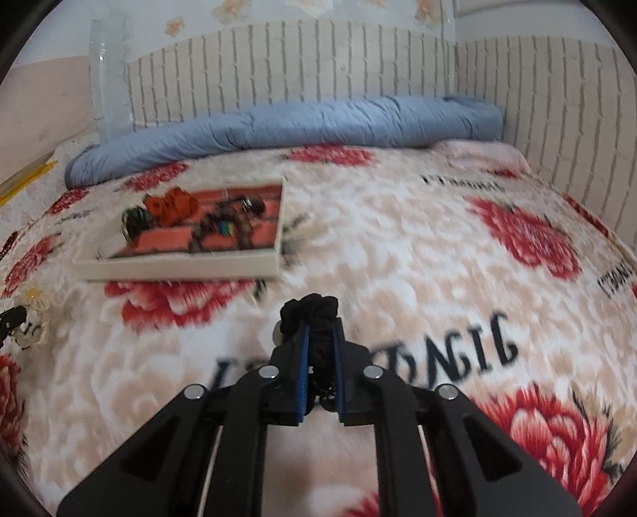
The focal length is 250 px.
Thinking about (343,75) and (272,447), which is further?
(343,75)

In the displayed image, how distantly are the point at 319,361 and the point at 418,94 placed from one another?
1.426 meters

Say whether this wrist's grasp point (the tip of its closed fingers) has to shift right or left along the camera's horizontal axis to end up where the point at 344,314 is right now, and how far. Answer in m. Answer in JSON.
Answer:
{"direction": "right", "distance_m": 0.023}

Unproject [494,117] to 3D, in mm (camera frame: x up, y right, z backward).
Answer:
(572, 698, -661)

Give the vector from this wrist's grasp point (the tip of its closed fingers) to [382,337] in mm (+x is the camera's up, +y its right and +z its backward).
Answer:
(-29, 52, -68)

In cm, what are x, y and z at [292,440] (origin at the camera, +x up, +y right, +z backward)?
(-11.9, -1.8, -13.0)

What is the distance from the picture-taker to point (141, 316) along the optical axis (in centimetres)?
21.2

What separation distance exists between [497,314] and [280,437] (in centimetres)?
23.5

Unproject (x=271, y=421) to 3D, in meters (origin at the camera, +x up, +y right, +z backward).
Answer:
(-0.050, -0.015, -0.063)

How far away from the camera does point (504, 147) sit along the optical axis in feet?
2.227

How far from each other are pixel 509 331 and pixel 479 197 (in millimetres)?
392

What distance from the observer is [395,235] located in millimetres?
323

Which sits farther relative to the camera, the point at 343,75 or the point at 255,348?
the point at 343,75

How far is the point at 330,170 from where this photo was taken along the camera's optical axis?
0.533 metres

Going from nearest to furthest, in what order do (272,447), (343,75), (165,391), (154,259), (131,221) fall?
(272,447) → (165,391) → (154,259) → (131,221) → (343,75)

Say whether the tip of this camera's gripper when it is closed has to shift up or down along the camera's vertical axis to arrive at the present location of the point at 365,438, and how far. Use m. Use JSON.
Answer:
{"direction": "down", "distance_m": 0.080}

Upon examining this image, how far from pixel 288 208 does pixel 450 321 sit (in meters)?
0.306

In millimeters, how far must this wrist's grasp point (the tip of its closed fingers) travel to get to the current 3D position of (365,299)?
114

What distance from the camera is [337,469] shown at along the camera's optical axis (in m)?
0.112

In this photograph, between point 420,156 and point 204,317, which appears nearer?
point 204,317

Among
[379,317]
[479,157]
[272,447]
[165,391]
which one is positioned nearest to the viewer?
[272,447]

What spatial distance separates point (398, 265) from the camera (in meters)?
0.274

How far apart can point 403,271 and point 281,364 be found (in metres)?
0.212

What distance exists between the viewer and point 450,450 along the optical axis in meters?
0.042

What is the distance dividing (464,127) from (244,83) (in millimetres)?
1020

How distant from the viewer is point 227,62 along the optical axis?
0.854 m

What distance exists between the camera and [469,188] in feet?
1.642
